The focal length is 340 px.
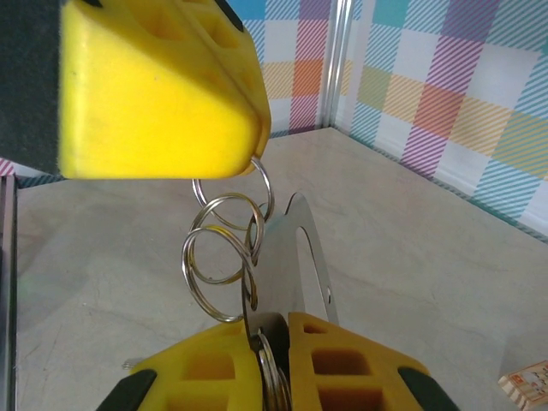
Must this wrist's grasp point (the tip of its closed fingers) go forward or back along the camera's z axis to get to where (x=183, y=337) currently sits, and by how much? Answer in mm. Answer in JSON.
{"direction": "forward", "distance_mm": 269}

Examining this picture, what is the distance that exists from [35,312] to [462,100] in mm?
737

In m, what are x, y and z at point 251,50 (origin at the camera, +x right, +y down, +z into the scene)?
(-0.005, -0.040, 0.086)

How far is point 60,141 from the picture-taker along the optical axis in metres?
0.066

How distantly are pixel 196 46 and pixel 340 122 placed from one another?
88.9cm

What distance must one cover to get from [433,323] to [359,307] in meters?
0.087

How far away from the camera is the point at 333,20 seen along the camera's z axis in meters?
0.793

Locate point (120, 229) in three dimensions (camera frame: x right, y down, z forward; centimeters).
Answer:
(-22.6, 3.4, 50.7)

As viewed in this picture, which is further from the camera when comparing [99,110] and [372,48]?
[372,48]

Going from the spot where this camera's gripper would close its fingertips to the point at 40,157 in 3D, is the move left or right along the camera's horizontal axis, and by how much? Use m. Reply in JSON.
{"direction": "left", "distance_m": 0.051}

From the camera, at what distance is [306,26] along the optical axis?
771 mm

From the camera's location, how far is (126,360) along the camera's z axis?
337mm

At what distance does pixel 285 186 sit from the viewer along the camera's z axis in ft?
2.077

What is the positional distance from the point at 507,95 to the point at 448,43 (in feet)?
0.484

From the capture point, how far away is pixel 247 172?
0.079m

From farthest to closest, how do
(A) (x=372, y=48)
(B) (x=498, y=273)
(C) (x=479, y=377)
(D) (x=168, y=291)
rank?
(A) (x=372, y=48)
(B) (x=498, y=273)
(D) (x=168, y=291)
(C) (x=479, y=377)

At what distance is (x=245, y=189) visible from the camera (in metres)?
0.613

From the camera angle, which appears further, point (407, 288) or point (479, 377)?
point (407, 288)

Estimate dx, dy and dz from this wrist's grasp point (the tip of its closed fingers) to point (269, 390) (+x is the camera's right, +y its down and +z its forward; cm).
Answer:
(-0.2, 0.1, -2.8)

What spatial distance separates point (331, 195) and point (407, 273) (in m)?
0.207

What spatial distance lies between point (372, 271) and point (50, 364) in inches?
15.16

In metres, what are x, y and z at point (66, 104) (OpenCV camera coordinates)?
(-0.037, -0.019, 0.061)

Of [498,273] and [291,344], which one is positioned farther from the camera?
[498,273]

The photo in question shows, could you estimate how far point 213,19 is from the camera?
82 mm

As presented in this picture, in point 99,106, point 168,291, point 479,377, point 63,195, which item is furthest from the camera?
point 63,195

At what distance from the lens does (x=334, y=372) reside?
72 mm

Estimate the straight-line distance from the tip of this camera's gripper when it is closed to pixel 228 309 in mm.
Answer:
320
